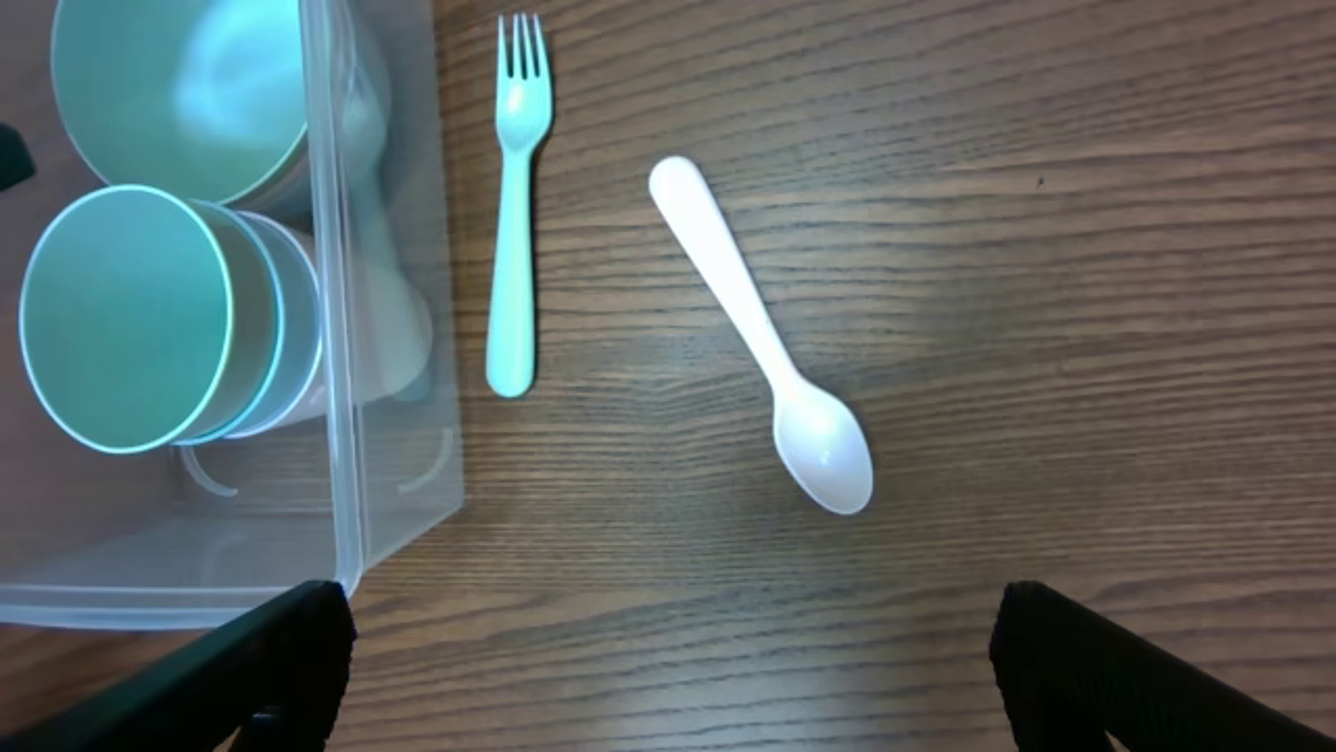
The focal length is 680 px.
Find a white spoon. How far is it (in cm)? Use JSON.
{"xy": [819, 435], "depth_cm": 26.6}
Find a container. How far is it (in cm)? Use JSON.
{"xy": [349, 471], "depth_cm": 21.1}
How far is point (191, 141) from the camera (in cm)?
30.0
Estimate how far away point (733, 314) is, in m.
0.274
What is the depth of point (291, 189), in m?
0.263
